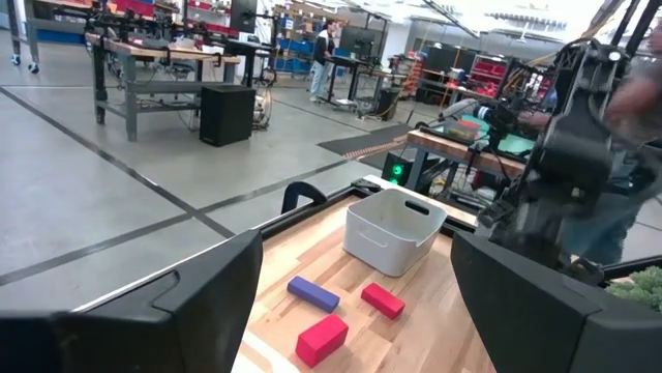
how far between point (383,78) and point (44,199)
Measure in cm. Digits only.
441.2
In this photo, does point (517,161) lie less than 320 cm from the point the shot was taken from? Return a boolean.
true
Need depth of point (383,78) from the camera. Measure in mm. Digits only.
5179
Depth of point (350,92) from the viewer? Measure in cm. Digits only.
560.1
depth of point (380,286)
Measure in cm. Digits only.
52.2
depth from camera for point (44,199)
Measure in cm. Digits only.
207.2
